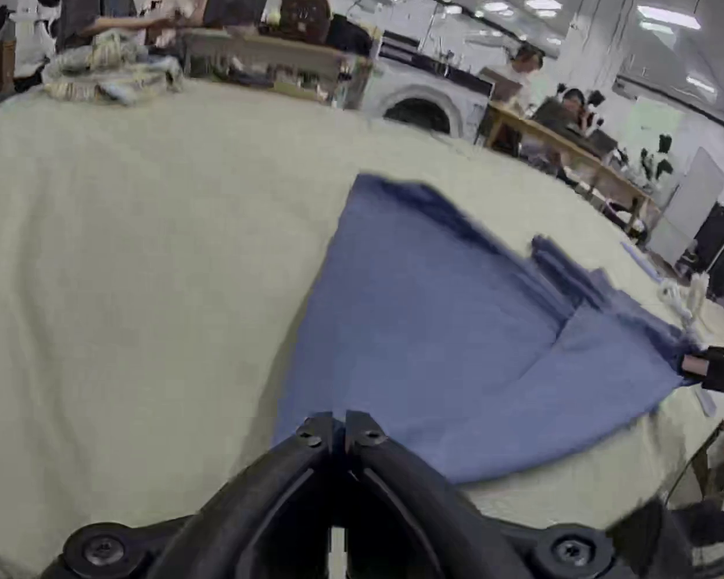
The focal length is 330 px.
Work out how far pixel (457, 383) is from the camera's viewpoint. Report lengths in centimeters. 25.1 cm.
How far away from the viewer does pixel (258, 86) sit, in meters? 1.596 m.
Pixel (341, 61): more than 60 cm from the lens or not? Yes.
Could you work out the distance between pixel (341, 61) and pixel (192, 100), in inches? 34.4 in.
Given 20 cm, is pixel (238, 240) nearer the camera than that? No.
